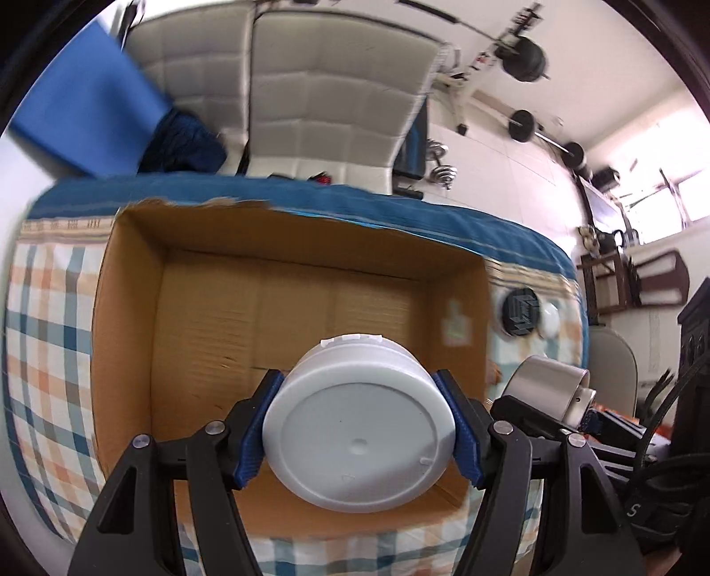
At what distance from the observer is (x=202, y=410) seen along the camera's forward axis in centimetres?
22.4

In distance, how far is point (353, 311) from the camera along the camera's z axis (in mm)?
282

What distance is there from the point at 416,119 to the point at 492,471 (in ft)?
4.688

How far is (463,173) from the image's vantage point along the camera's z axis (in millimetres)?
1307

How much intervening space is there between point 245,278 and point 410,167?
1088mm

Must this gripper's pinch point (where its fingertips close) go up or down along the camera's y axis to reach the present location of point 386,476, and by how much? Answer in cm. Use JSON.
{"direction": "down", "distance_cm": 2.9}

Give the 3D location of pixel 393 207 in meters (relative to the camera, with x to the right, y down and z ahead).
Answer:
(0.044, -0.113, 0.313)

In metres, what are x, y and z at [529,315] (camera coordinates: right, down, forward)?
(0.234, 0.019, 0.319)

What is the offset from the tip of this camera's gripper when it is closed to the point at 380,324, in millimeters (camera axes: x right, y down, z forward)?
(25, -10, 157)

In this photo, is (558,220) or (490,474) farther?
(558,220)

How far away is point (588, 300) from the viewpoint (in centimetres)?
151.4

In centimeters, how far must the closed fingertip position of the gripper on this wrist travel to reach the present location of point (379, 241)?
11.8

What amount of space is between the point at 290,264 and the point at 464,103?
6.224 ft

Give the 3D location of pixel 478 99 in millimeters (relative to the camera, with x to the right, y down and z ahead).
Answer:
(957, -1603, 1557)

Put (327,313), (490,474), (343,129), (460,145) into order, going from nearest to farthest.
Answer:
1. (490,474)
2. (327,313)
3. (343,129)
4. (460,145)

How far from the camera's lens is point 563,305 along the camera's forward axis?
350mm

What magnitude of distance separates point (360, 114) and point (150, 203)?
529 mm

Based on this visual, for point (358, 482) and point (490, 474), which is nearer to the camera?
point (490, 474)

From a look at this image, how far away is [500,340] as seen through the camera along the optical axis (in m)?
0.329

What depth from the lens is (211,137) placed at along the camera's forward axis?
1.804ft

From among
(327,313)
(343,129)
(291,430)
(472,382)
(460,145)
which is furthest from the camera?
(460,145)

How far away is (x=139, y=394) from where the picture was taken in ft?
0.660

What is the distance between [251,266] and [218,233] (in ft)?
0.213

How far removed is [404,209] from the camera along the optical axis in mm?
316

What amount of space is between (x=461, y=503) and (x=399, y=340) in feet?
0.609

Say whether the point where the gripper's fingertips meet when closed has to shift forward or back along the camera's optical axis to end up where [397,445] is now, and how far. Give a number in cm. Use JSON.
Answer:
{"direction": "back", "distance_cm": 4.7}

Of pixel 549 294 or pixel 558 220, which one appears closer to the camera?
pixel 549 294
